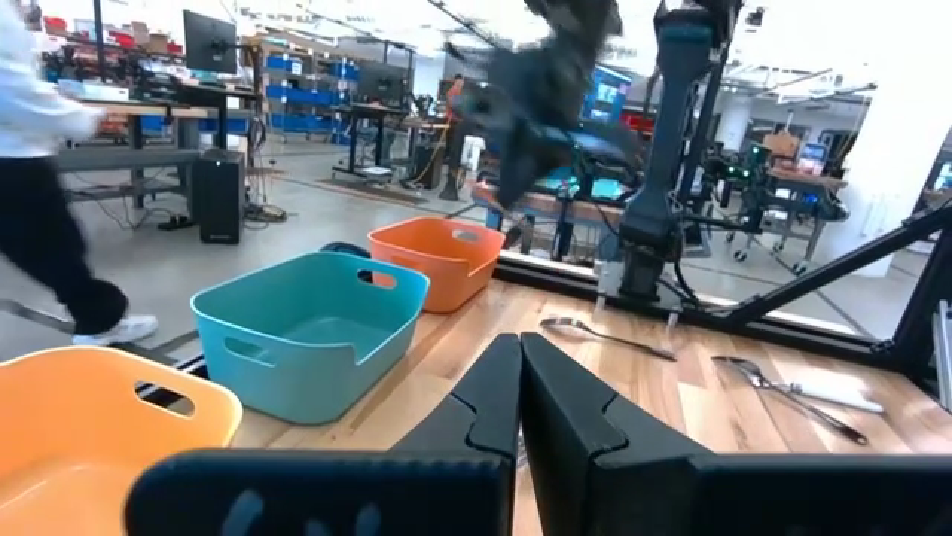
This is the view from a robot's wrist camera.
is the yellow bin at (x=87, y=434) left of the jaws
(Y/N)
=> Y
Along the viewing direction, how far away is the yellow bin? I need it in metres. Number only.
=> 0.293
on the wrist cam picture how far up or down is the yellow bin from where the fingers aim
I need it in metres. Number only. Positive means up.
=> -0.138
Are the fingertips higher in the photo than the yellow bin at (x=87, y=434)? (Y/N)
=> Y
